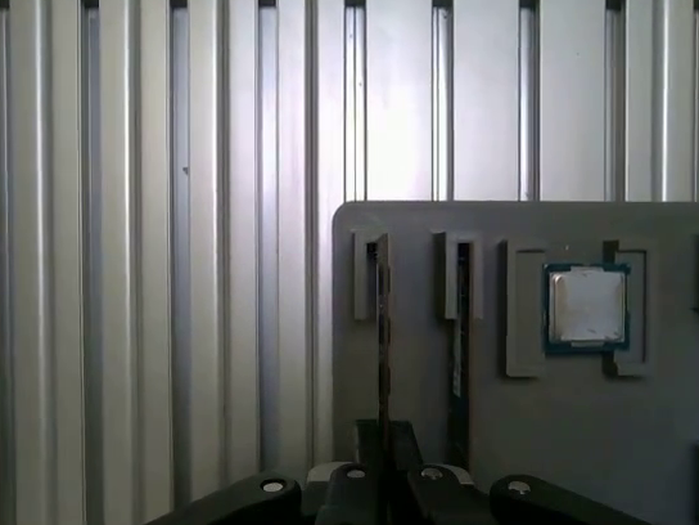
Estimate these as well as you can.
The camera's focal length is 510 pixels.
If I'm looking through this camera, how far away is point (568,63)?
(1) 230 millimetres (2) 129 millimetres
1
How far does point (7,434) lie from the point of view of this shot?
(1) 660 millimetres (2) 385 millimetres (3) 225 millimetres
3
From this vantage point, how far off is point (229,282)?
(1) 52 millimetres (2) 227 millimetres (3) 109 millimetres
2
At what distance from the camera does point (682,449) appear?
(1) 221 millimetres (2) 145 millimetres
1
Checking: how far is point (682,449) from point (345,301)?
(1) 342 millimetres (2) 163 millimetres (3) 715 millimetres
2
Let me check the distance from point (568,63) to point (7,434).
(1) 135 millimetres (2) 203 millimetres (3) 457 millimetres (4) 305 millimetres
4
